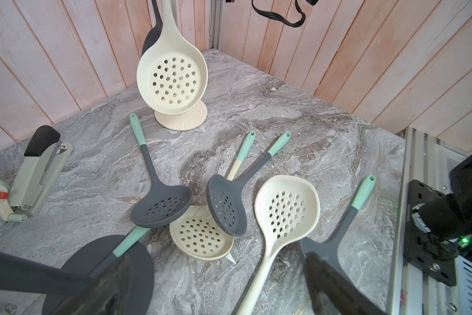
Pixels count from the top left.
The left/right displacement of the stapler at (30, 188) relative to the tool tip is thirty-one centimetres to the left.
The axial distance from the jaws to the stapler at (30, 188) is eighteen centimetres.
